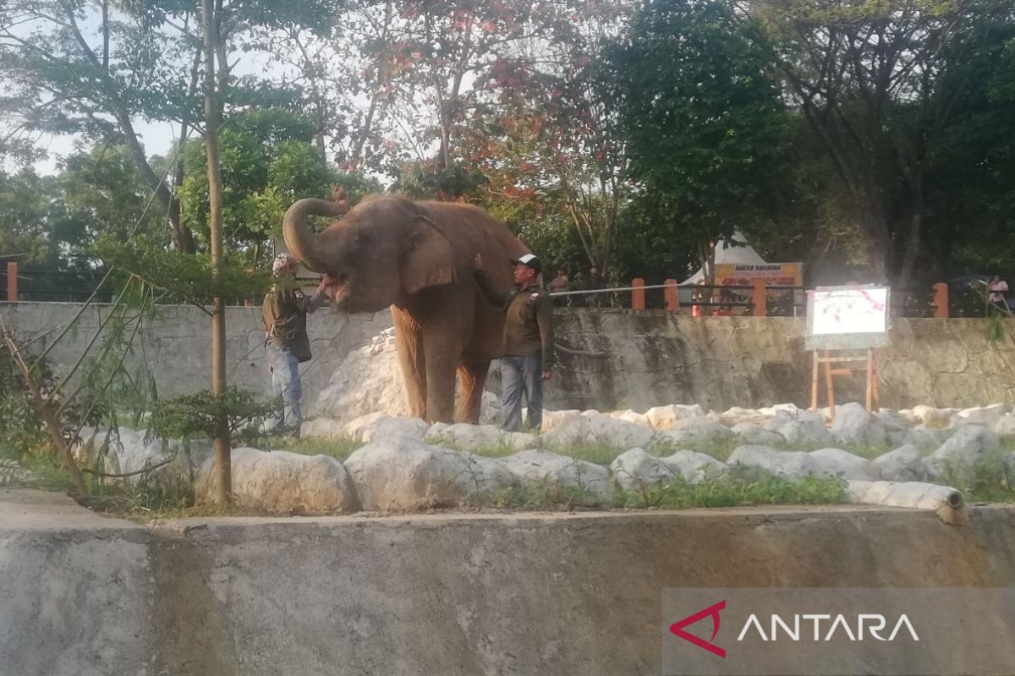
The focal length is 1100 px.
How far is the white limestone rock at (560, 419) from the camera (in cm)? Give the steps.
Endpoints: (544, 416), (581, 415)
Actual size ≈ 32.8 cm
Size in the image = √((581 − 544)² + (416 − 415)²) = 37 px
Distance from the camera = focal length × actual size ÷ size in the image = 1100 × 32.8 ÷ 37 = 975.1 cm
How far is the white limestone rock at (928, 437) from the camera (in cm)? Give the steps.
Endpoints: (908, 431), (952, 434)
Actual size ≈ 33.4 cm
Size in the image = √((952 − 908)² + (434 − 431)²) = 44 px
Distance from the camera = focal length × actual size ÷ size in the image = 1100 × 33.4 ÷ 44 = 835.0 cm
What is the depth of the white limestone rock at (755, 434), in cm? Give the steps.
Endpoints: (731, 430), (785, 439)
Actual size ≈ 36.6 cm
Size in the image = √((785 − 731)² + (439 − 430)²) = 55 px
Distance from the camera = focal length × actual size ÷ size in the image = 1100 × 36.6 ÷ 55 = 732.0 cm
